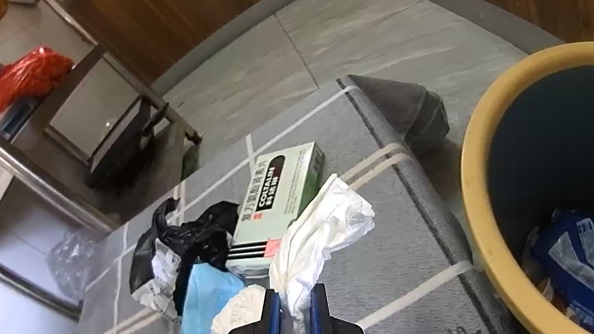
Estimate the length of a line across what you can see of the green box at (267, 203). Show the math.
Real span ≈ 13.4 cm
Opposite edges: (228, 262), (308, 142)
Apparent span = √((308 − 228)² + (262 − 142)²) = 144 px
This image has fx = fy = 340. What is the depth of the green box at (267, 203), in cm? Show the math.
Depth = focal length × real span ÷ apparent span = 340 × 13.4 ÷ 144 = 31.6 cm
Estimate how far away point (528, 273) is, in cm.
32.1
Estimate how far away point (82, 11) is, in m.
1.176
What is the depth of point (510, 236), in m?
0.311
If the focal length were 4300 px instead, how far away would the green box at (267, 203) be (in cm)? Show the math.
Depth = focal length × real span ÷ apparent span = 4300 × 13.4 ÷ 144 = 400.1 cm
